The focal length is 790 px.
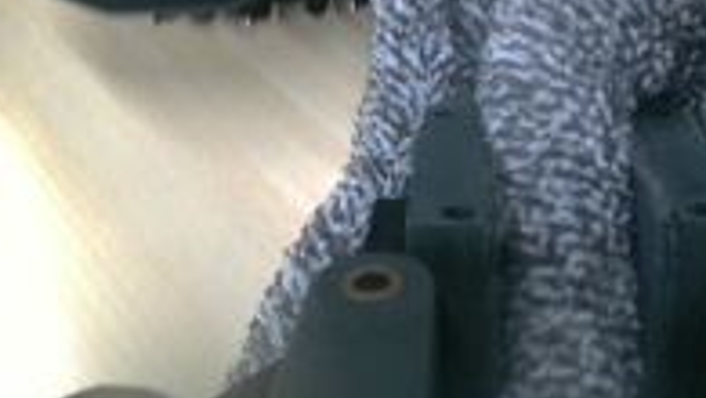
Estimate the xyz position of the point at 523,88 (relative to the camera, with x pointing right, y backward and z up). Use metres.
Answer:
(0.017, -0.077, 0.011)

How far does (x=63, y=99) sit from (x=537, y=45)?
111 mm

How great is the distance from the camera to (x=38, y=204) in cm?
15.6

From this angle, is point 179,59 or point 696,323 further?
point 179,59

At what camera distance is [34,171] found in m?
0.158

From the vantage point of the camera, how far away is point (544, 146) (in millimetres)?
74

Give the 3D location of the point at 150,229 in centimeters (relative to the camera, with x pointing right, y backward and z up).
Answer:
(-3.5, -14.6, -0.5)

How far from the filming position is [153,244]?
14.5 centimetres

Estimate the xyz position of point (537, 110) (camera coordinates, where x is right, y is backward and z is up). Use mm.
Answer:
(18, -75, 9)

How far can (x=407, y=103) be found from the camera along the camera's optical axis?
93mm

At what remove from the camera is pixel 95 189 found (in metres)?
0.152

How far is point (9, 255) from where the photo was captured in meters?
0.156

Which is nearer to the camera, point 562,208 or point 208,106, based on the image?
point 562,208

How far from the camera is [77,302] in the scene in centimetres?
14.8

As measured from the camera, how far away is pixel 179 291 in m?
0.141

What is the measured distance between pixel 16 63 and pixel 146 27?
0.029 meters

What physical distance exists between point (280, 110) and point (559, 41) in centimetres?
7.4

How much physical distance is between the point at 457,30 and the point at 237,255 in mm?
63
